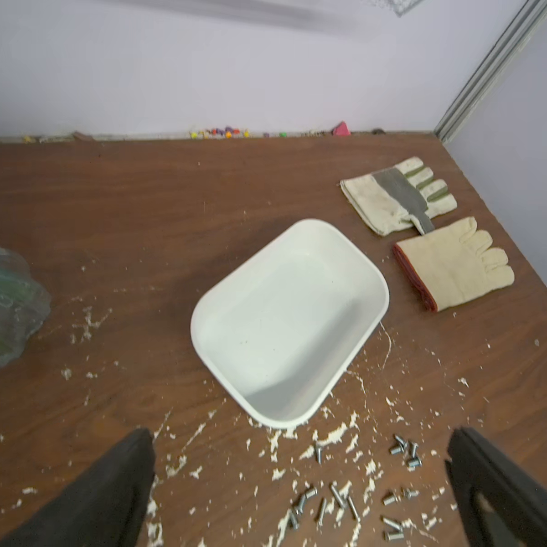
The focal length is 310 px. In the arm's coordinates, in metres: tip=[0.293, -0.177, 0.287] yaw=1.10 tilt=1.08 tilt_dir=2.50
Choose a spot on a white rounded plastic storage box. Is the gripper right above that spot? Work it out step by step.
White rounded plastic storage box: pixel (283, 323)
Spot straight below the gripper: (215, 473)
Error right in the picture ~ 0.065 m
Error up in the picture ~ 0.159 m
Picture right, in the arm's axes = (cos(yaw), sin(yaw)) = (cos(1.10), sin(1.10)) = (0.454, 0.891)
Picture up, in the arm's axes = (-sin(yaw), cos(yaw)) = (-0.891, 0.454)
Move = error right * picture right + error up * picture up = 0.065 * (0.454, 0.891) + 0.159 * (-0.891, 0.454) = (-0.112, 0.130) m
New position = tip + move = (0.293, -0.177) + (-0.112, 0.130) = (0.181, -0.047) m
Distance to move = sqrt((-0.112)**2 + 0.130**2) = 0.172 m
Lined up (within 0.02 m)? 0.172 >= 0.02, so no
